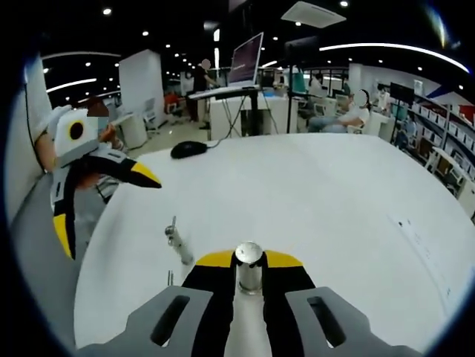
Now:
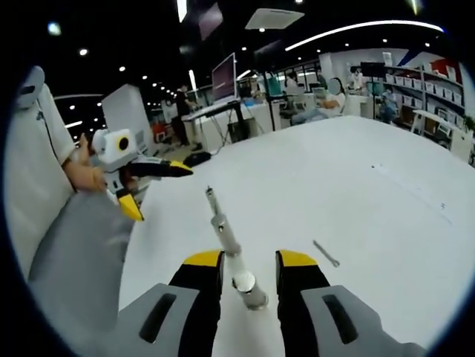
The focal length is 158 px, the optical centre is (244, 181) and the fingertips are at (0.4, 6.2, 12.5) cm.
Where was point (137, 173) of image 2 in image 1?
[96, 169]
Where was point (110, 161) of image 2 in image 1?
[60, 153]
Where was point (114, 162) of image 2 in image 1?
[65, 155]
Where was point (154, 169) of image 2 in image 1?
[113, 169]
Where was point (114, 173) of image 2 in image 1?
[64, 169]
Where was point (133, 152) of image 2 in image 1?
[91, 141]
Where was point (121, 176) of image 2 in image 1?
[71, 175]
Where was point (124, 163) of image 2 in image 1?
[78, 155]
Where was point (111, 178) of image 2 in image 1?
[59, 176]
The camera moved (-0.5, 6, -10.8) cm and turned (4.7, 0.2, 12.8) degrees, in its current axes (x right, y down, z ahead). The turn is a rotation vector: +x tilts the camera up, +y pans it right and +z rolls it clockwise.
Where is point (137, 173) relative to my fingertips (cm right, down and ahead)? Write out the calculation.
Match in image 1: (96, 169)
Lens distortion: too large to triangulate
Depth ~ 25.2 cm
Right of the camera ~ -20.7 cm
Down from the camera ~ -1.6 cm
Offset = (right, down, depth) - fingertips = (-20.7, -1.6, 25.2) - (0.4, 6.2, 12.5) = (-21.1, -7.8, 12.7) cm
Between the fingers? no
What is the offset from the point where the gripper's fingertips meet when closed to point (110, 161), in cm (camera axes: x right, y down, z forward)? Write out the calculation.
Match in image 1: (60, 153)
Lens distortion: too large to triangulate
Depth ~ 19.4 cm
Right of the camera ~ -22.9 cm
Down from the camera ~ -3.5 cm
Offset = (right, down, depth) - fingertips = (-22.9, -3.5, 19.4) - (0.4, 6.2, 12.5) = (-23.3, -9.7, 6.9) cm
Between the fingers? no
